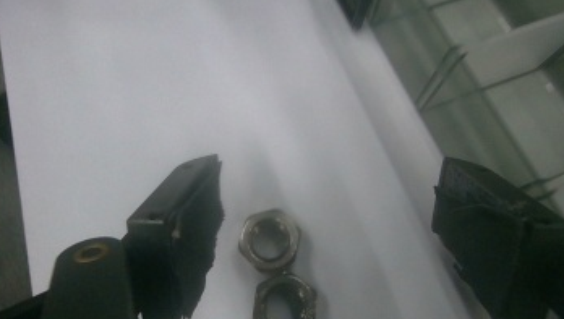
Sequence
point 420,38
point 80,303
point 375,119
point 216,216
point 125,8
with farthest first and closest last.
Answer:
point 125,8
point 375,119
point 420,38
point 216,216
point 80,303

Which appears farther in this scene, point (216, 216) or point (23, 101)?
point (23, 101)

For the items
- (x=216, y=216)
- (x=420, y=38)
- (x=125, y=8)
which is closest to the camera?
(x=216, y=216)

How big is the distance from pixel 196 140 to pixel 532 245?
0.123 metres

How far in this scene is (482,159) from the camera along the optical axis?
0.335 ft

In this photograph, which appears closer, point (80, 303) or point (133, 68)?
point (80, 303)

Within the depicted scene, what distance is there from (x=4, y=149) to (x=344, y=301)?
185 millimetres

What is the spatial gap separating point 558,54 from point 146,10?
0.188 m

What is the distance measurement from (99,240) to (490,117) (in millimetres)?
109

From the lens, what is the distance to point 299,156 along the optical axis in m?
0.147

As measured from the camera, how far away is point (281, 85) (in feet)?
0.519

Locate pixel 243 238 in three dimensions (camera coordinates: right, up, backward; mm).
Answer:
(-14, -29, -128)

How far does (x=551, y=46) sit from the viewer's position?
0.438 feet

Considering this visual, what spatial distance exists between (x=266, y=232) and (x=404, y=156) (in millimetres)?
64

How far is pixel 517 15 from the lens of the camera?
15.7 centimetres

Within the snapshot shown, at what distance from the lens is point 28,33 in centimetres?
17.4

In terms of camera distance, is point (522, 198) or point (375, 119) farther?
point (375, 119)

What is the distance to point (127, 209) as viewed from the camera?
0.143 meters

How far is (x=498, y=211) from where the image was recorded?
0.071 meters

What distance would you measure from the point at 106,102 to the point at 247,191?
0.077 meters

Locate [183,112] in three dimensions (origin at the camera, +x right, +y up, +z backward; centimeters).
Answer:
(-4.3, 2.1, -15.6)

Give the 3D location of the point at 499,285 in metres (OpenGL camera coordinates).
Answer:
(0.044, -0.025, -0.069)

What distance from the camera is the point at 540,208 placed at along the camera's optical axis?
0.222ft
